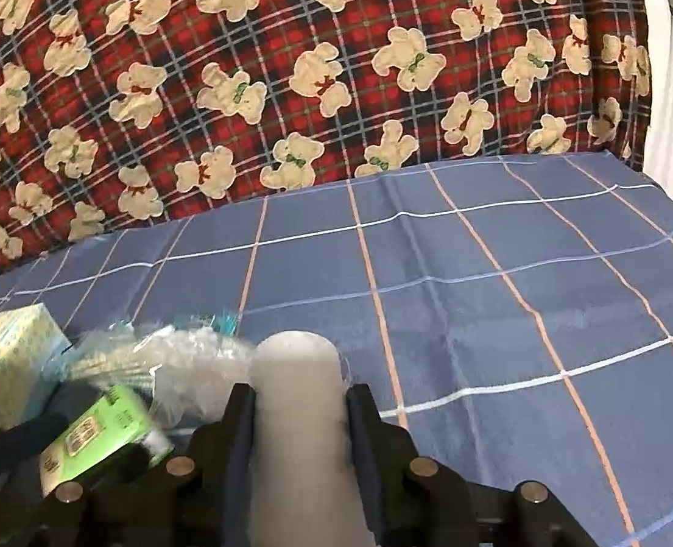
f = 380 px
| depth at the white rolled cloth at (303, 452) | 9.5 centimeters |
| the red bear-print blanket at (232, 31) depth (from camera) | 30.2 centimeters |
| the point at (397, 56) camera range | 33.5 centimeters |
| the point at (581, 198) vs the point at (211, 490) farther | the point at (581, 198) |
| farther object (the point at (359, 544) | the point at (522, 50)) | the point at (522, 50) |
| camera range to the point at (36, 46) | 24.5 centimeters |
